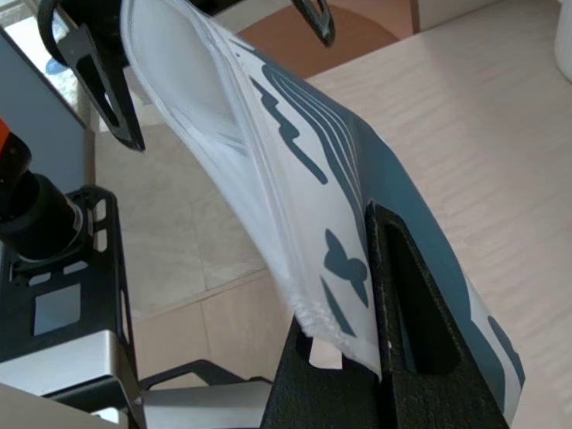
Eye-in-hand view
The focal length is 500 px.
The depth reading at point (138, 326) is 1.30 meters.
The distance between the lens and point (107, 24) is 0.27 meters.
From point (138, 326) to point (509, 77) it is 1.14 meters.
